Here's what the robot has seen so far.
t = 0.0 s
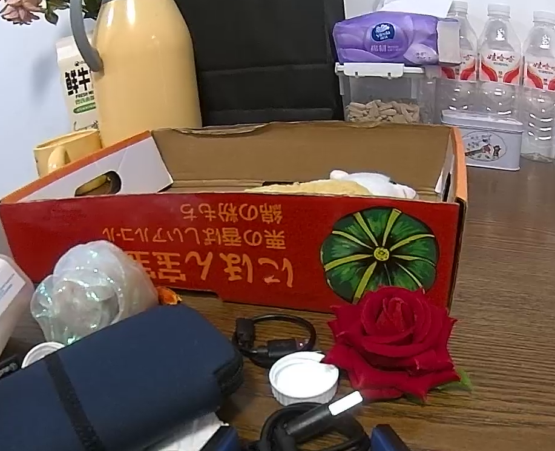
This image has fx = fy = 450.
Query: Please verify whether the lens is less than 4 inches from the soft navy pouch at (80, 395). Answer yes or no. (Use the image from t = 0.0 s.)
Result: no
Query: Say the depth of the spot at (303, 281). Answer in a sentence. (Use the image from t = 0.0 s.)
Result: The camera is separated from the spot at (303, 281) by 9.3 inches.
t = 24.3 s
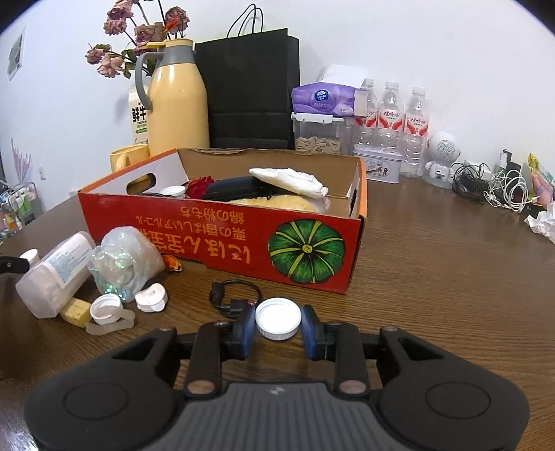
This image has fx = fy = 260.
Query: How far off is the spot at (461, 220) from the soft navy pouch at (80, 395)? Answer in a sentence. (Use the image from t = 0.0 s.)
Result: The vector from the soft navy pouch at (80, 395) to the spot at (461, 220) has a length of 7.0 inches.
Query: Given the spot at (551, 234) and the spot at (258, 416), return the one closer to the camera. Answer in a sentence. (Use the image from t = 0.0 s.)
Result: Comparing how far the spot at (551, 234) and the spot at (258, 416) are from the camera, the nearer is the spot at (258, 416).
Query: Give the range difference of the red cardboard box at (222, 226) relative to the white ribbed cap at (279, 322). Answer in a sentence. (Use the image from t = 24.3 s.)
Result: The extra depth of the red cardboard box at (222, 226) over the white ribbed cap at (279, 322) is 3.0 inches.
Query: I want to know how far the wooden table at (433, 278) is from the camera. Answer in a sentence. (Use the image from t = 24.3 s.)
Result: Judging by eye, the wooden table at (433, 278) is 8.9 inches from the camera.
